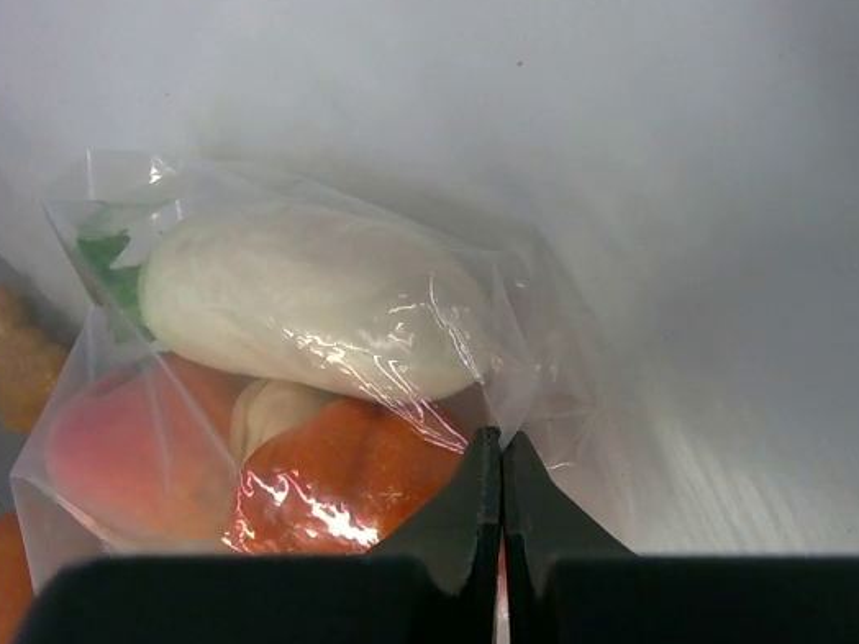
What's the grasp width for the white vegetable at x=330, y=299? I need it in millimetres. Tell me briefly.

Just about 48 mm.

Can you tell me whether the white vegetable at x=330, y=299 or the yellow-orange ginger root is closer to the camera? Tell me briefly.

That's the white vegetable.

